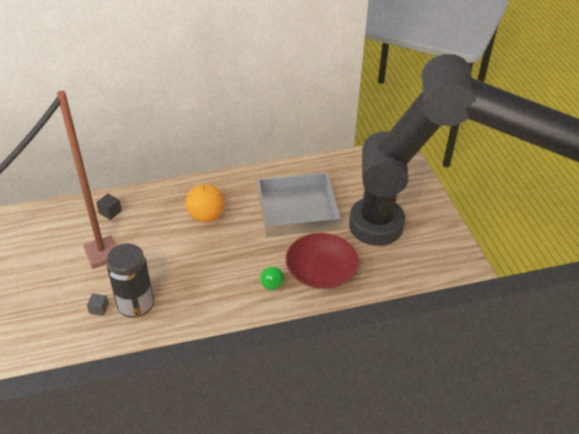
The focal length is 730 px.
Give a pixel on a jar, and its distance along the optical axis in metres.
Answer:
(129, 280), 1.074 metres

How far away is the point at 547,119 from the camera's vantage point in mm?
1019

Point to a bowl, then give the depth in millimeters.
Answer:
(322,260), 1230 millimeters

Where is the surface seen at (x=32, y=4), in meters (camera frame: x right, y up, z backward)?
(-0.506, 0.419, -1.408)

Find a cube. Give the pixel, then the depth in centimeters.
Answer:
(109,206), 127.8 centimeters

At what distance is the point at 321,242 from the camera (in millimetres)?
1244

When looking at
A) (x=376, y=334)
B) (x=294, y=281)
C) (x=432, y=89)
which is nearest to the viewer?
(x=376, y=334)

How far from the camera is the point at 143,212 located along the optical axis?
51.64 inches

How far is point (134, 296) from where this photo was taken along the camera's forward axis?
1.101 metres

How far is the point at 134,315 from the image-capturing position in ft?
3.718

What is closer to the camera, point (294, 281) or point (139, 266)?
point (139, 266)

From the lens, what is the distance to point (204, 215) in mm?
1257

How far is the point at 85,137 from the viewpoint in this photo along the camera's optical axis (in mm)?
1662

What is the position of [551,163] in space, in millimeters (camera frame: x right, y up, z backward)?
(922, 190, -2596)

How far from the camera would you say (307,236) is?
4.061ft

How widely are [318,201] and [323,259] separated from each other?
14.4cm

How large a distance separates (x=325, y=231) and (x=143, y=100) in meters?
0.601

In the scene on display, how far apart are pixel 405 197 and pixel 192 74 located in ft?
1.919

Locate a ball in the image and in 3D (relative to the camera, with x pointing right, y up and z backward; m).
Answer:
(271, 278), at (-0.028, -0.098, -1.161)

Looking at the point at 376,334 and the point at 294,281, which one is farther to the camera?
the point at 294,281

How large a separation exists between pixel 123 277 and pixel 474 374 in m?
0.559
